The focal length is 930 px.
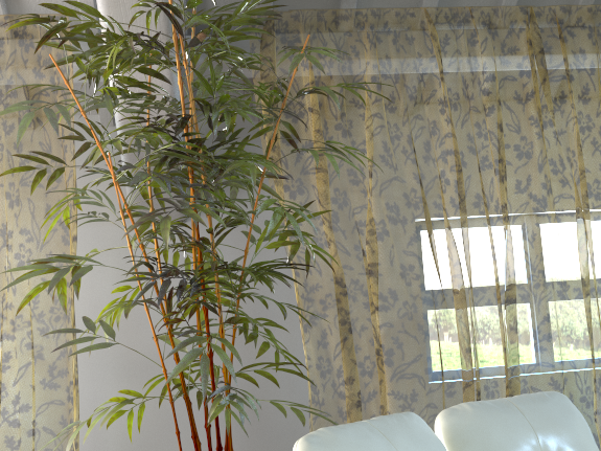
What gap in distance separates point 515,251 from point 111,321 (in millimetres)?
7338

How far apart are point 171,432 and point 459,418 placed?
9.68ft

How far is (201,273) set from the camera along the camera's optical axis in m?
3.02

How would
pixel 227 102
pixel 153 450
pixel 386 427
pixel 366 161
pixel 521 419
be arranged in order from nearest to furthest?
pixel 386 427 → pixel 521 419 → pixel 227 102 → pixel 153 450 → pixel 366 161

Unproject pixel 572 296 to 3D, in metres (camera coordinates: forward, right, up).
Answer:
(9.62, 2.84, -0.74)

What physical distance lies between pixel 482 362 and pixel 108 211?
485 cm

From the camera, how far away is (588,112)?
10048 mm

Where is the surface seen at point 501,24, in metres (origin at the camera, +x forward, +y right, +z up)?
(10.20, 2.26, 2.26)

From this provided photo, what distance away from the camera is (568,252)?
988 cm

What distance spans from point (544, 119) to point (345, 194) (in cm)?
240

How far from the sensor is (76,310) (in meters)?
5.11

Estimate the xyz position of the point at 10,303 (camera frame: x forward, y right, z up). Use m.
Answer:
(10.18, -3.08, -0.83)

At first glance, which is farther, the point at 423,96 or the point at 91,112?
the point at 423,96

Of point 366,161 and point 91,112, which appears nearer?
point 91,112

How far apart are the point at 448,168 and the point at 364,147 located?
48.0 inches

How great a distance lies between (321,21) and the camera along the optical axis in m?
10.8

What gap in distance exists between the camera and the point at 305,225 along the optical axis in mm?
10727

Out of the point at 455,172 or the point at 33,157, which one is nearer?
the point at 33,157

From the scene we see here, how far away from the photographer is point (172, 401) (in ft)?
10.0

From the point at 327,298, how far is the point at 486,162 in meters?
2.33

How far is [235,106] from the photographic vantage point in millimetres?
2968

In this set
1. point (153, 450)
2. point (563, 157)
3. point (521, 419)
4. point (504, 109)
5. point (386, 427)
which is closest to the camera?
point (386, 427)

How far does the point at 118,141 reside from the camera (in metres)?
3.20
